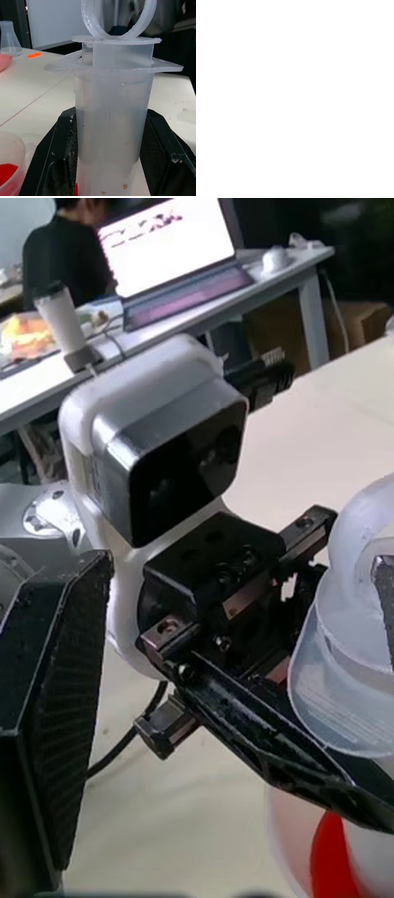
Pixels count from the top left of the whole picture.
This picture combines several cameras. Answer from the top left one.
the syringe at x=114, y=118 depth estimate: 72 mm
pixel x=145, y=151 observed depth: 80 mm
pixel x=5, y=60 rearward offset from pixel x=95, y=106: 497 mm
